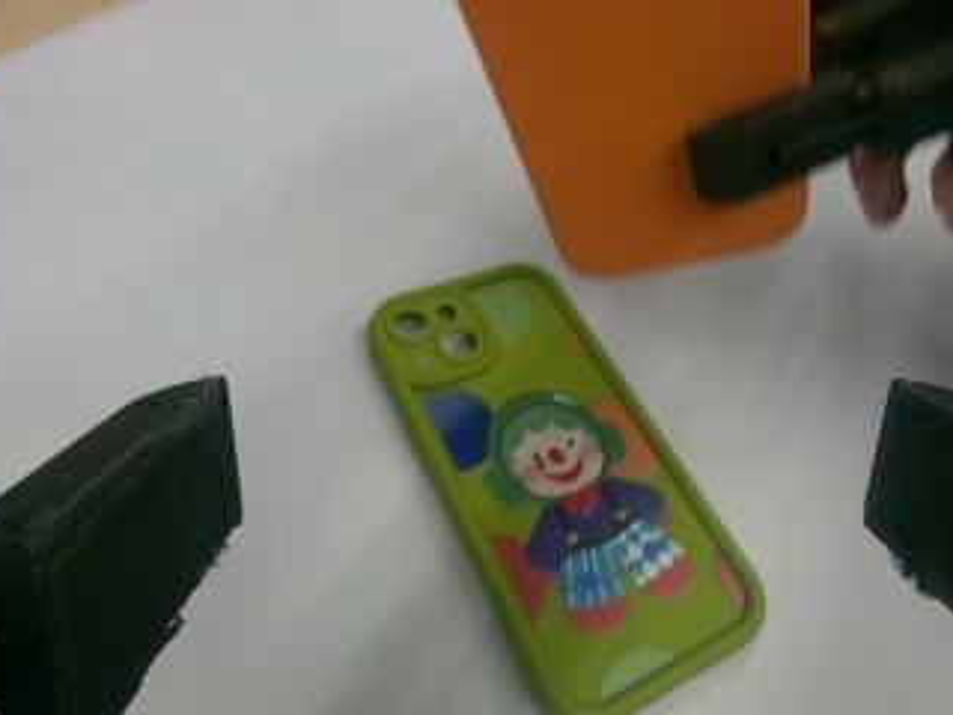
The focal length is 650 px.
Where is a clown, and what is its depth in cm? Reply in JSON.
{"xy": [603, 540], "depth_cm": 19.4}
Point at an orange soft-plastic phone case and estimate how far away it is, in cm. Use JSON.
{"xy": [614, 72], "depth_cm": 15.4}
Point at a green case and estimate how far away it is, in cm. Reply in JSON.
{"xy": [623, 588], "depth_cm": 18.7}
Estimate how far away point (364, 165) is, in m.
0.29
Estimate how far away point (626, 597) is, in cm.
18.6
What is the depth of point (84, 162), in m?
0.27
